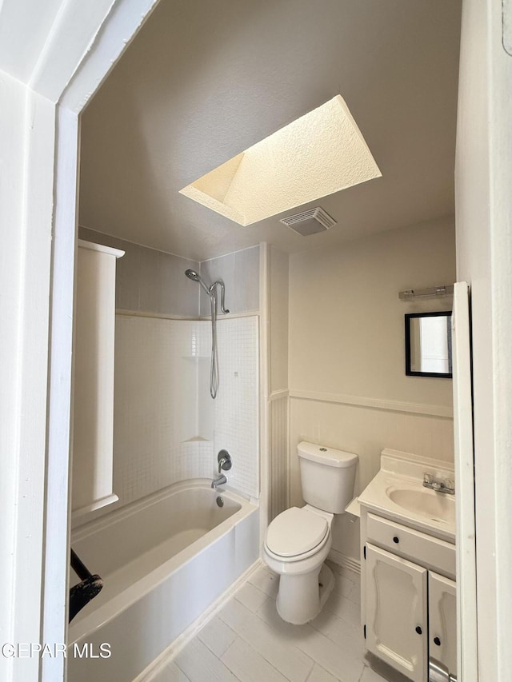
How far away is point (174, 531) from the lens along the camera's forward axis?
7.00 feet

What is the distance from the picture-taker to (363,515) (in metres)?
1.33

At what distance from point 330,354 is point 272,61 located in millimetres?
1589

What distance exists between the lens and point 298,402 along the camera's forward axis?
6.99 feet

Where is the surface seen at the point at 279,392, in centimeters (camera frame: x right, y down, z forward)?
(18, 40, 208)

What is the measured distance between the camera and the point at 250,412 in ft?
6.71

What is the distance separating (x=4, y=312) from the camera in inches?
18.9

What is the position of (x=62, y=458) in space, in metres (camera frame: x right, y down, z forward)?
(-0.38, 0.23, 0.53)

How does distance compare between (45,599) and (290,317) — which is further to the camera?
(290,317)

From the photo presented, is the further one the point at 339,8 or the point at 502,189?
the point at 339,8

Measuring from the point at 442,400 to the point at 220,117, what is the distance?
173 cm

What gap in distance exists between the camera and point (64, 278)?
21.2 inches

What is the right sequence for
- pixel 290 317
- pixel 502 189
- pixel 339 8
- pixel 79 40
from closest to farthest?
pixel 502 189, pixel 79 40, pixel 339 8, pixel 290 317

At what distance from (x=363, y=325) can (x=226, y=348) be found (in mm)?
1071

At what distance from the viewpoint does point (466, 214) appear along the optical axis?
52 cm

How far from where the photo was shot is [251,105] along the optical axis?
870mm

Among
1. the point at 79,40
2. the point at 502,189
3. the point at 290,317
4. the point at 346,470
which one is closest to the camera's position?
the point at 502,189

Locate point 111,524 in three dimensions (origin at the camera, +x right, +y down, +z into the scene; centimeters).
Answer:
(-97, 123, 182)

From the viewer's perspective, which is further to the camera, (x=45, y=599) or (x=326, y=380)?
(x=326, y=380)

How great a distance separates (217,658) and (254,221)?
90.9 inches

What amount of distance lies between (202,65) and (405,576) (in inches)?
79.9

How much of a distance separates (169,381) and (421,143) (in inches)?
82.7

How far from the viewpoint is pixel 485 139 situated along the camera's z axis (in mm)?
259
